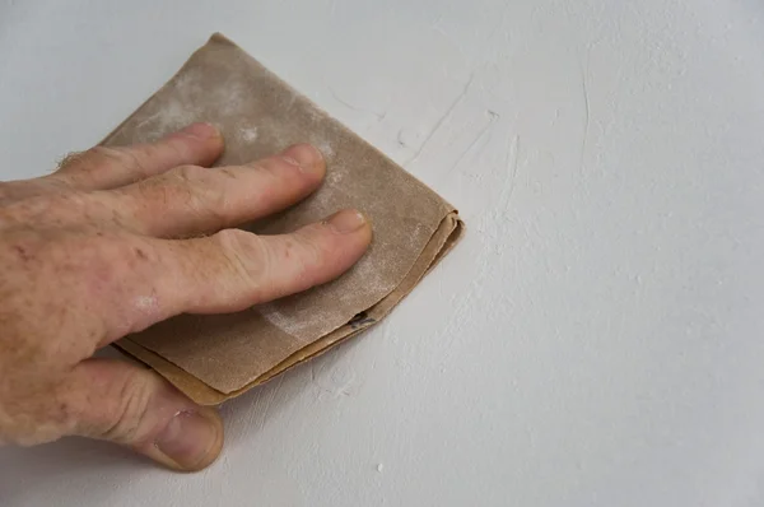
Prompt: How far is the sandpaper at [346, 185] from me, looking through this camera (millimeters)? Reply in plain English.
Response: The camera depth at the sandpaper at [346, 185] is 400 millimetres.

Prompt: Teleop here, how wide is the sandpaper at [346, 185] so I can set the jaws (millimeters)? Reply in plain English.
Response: The real width of the sandpaper at [346, 185] is roughly 103 millimetres.

